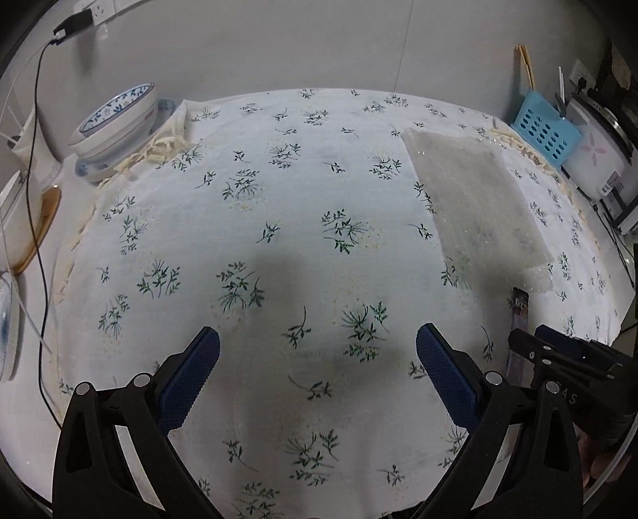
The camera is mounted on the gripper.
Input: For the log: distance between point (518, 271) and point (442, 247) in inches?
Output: Approximately 4 inches
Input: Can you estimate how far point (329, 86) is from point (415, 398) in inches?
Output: Approximately 18 inches
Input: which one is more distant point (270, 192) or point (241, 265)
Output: Point (270, 192)
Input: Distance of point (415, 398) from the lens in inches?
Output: Approximately 6 inches
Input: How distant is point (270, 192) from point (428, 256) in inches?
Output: Approximately 6 inches
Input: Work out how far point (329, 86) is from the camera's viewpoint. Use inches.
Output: Approximately 14 inches
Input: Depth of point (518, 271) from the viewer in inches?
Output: Approximately 8 inches
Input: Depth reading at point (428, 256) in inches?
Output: Approximately 8 inches
